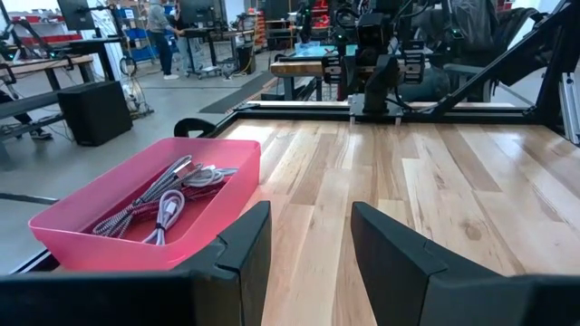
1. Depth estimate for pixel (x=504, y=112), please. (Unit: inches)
26.1
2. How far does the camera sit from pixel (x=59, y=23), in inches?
136.8
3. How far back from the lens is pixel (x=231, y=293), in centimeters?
5.3
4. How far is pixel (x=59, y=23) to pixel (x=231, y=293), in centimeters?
473.6
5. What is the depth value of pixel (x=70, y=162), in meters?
2.687
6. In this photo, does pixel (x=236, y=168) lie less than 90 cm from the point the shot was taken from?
yes
